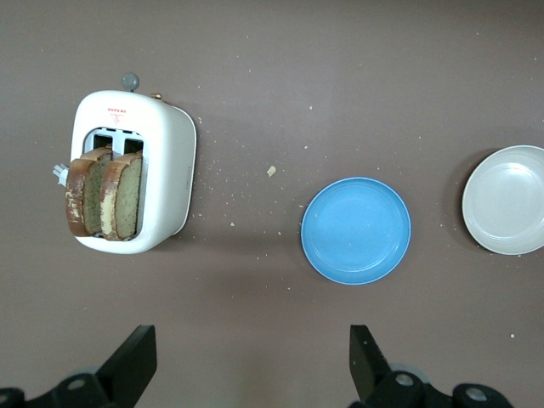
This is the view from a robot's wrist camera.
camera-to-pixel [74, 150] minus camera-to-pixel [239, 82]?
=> -14.0 cm
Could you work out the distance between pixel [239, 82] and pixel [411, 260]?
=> 46.0 cm
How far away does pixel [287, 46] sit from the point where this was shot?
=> 57.0 cm
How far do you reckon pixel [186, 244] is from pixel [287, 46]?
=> 40.1 cm
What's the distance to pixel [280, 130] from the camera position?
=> 59.1 cm
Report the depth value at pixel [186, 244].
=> 62.3 cm
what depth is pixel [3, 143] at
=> 59.4 cm
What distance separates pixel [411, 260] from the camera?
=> 62.8 cm
